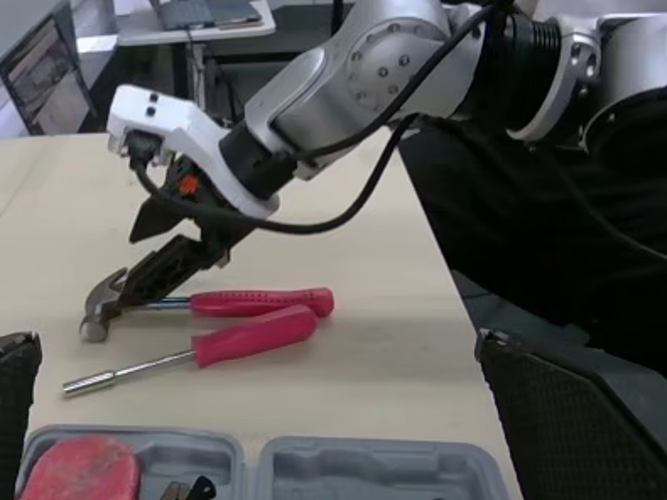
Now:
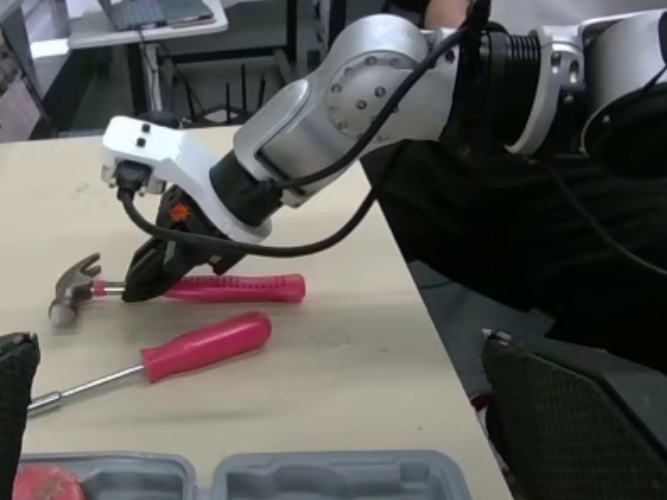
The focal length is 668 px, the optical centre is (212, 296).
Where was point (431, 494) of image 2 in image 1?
[467, 484]
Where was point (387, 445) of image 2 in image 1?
[425, 437]
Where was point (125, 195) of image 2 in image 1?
moved
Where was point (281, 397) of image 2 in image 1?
[324, 388]
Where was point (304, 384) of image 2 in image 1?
[347, 376]
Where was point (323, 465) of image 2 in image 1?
[364, 451]
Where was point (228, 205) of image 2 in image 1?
moved
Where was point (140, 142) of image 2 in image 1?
moved
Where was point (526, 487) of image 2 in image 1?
on the gripper
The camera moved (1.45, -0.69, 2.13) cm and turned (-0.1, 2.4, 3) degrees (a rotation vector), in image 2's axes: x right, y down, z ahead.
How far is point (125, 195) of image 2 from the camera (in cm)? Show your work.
Same point in image 1: it moved, so can't triangulate
Depth ≈ 41.9 cm
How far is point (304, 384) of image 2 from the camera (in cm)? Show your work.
Same point in image 1: (347, 376)
Lens distortion: small
Without the rotation = (347, 376) rotated by (0.1, -2.4, -3) degrees = (322, 368)
Disparity in x = 322 - 304 = 18 px
Pixels from centre = 322 - 212 = 110 px
Depth = (focal length · move right - pixels from centre · move ahead) / disparity = (668 · 1.45 - 110 · 2.13) / 18 = (968.6 - 234.3) / 18 = 734.3 / 18 = 40.8 cm
